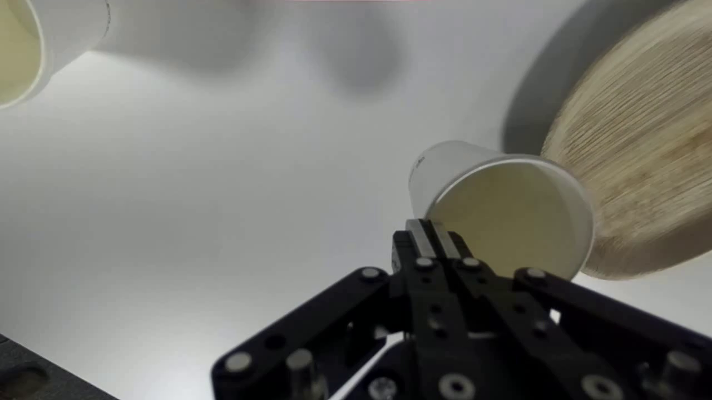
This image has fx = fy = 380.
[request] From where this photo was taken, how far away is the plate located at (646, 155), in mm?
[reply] ~324 mm.
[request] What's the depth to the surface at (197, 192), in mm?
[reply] ~306 mm.
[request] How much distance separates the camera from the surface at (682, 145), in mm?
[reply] ~321 mm.
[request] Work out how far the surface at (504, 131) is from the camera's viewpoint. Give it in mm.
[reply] ~303 mm.
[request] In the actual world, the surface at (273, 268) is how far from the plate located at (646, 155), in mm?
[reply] ~339 mm.
